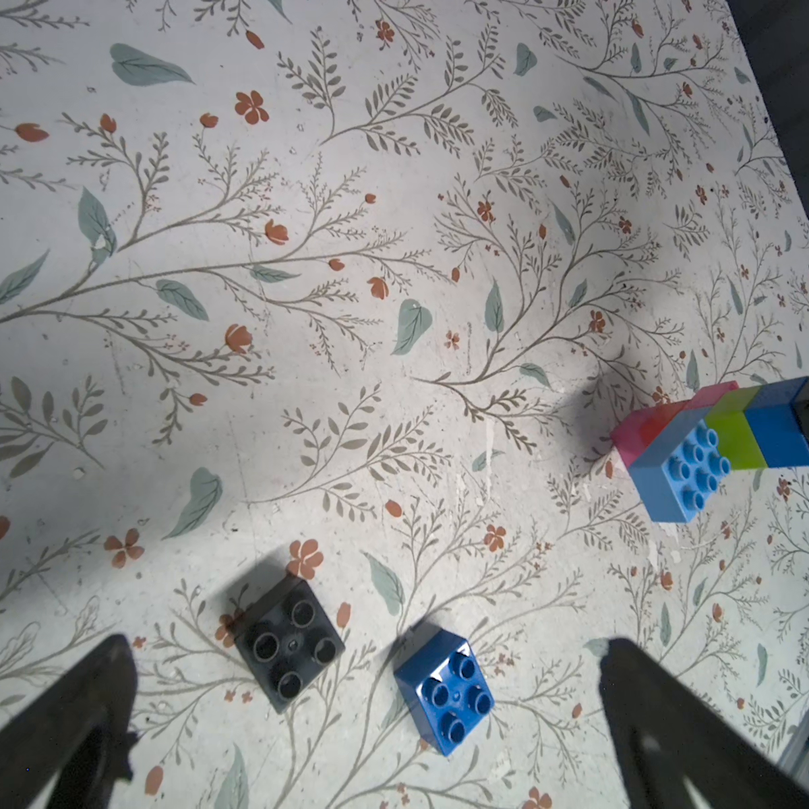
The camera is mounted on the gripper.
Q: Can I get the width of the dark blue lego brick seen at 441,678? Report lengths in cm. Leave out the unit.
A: 3.5
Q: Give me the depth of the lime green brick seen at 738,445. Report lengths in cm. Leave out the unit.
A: 23.7
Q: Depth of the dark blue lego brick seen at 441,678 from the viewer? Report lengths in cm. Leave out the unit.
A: 19.3
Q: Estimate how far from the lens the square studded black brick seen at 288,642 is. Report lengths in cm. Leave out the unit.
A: 16.7
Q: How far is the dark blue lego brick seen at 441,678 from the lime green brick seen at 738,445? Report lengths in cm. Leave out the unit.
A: 18.9
